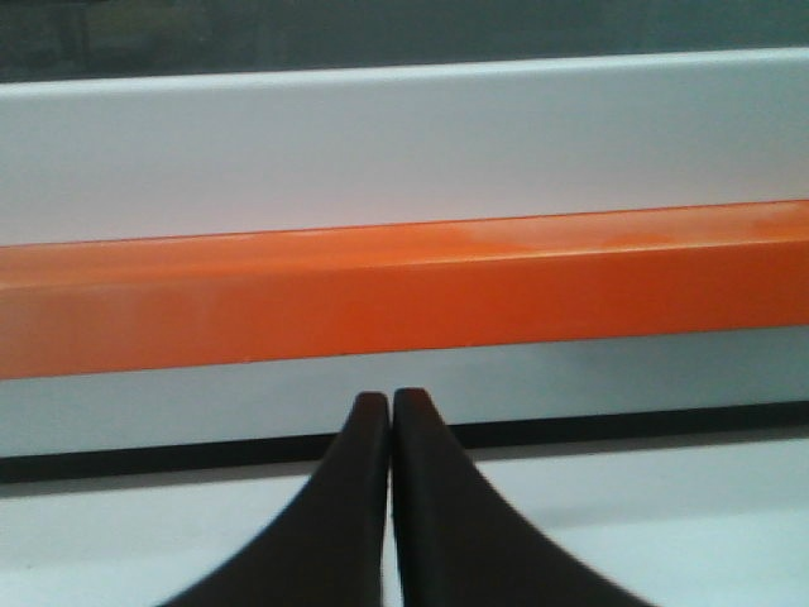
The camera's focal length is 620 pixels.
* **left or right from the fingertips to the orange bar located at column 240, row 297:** left
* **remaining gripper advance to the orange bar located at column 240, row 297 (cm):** 1.7
